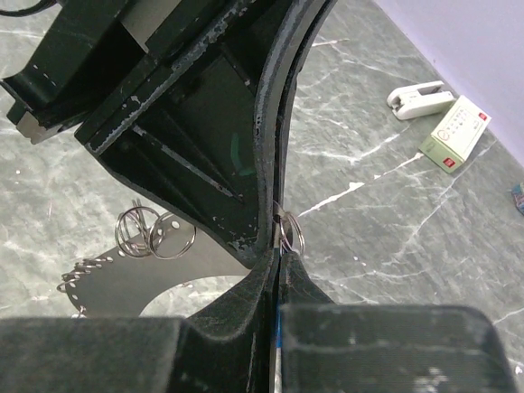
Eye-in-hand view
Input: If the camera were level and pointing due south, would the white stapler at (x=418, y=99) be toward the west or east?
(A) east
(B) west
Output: B
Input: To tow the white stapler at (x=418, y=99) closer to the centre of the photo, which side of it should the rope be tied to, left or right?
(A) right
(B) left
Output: B
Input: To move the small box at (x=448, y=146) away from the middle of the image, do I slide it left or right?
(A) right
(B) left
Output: A
